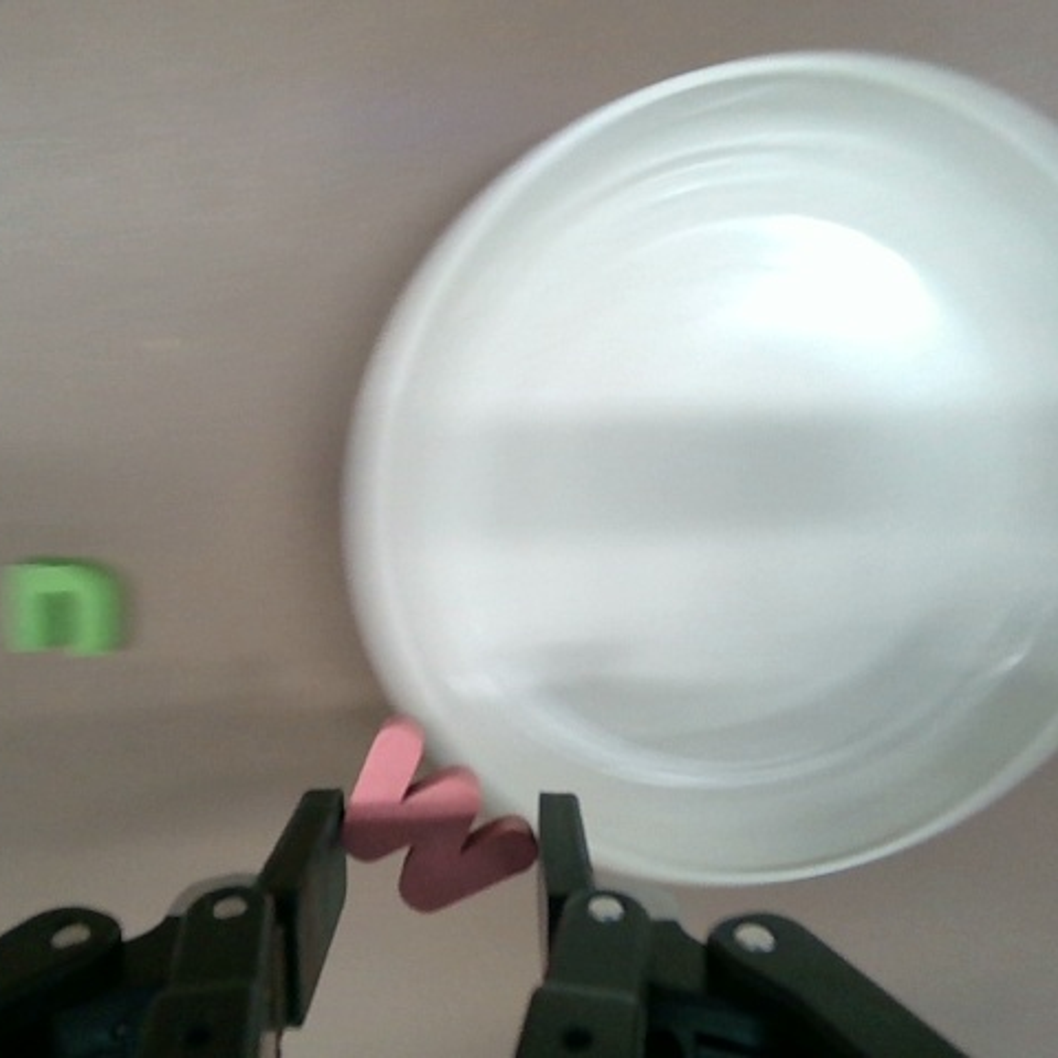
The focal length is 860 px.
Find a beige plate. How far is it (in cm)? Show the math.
Position in the image: (783, 441)
Edges: (770, 58), (770, 882)
Size in pixels = 882 - 58 = 824 px
True size ≈ 19.9 cm
Distance = focal length * true size / size in pixels = 860 * 19.9 / 824 = 20.8 cm
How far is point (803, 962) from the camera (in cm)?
10.4
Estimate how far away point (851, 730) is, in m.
0.24
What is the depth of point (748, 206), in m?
0.20
